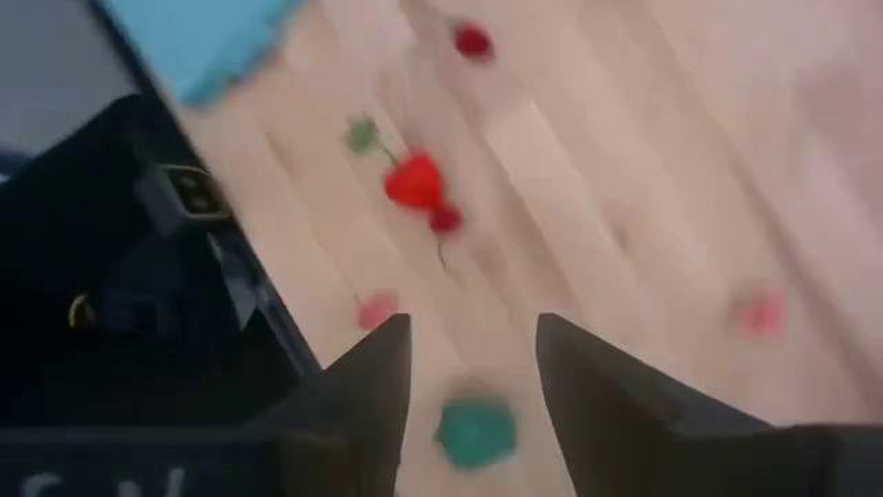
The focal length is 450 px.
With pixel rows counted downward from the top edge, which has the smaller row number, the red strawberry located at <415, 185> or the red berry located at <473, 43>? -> The red berry
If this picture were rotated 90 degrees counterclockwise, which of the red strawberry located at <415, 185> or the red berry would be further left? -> The red berry
